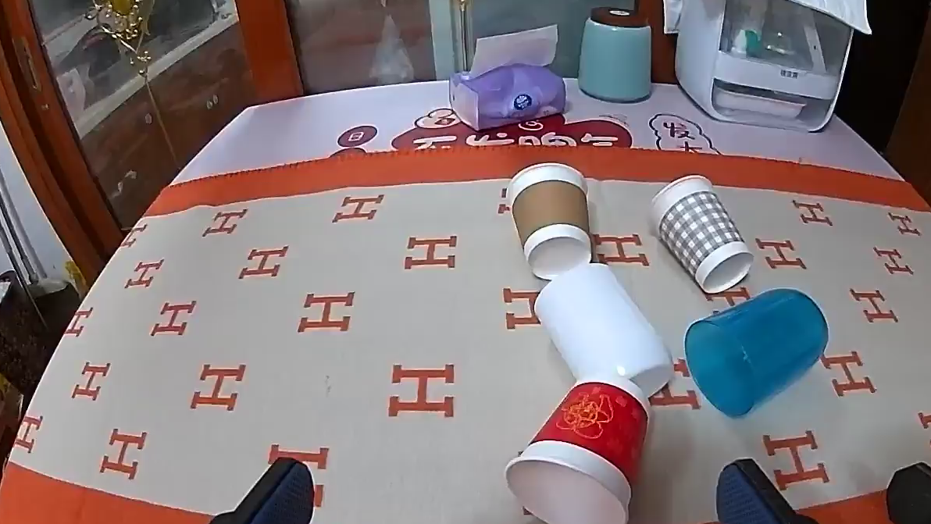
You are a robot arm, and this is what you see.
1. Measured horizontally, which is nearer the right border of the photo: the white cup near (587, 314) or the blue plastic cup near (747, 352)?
The blue plastic cup
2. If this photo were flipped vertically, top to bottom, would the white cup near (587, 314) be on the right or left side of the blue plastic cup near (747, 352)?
Left
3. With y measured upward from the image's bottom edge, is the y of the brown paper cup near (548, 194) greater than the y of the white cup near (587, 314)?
Yes
